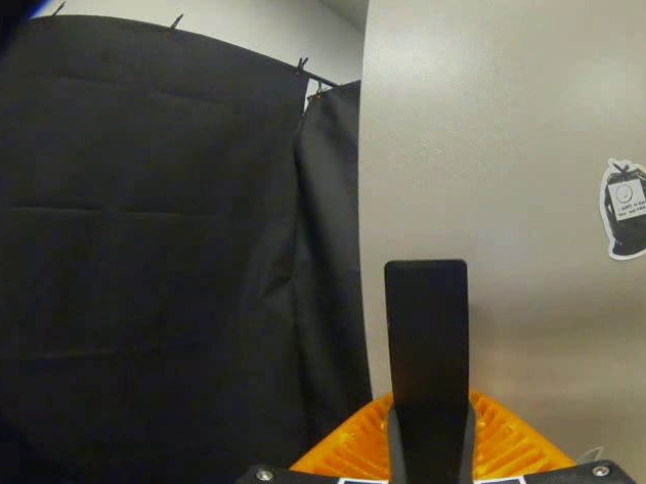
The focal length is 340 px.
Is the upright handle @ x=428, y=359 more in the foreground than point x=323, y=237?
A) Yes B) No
A) Yes
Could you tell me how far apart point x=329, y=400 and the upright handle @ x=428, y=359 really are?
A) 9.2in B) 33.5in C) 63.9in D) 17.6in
B) 33.5in
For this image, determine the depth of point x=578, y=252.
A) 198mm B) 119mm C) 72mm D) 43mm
B) 119mm
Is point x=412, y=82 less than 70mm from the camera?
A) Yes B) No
B) No
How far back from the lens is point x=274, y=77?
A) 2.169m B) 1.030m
B) 1.030m
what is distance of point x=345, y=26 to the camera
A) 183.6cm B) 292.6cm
A) 183.6cm
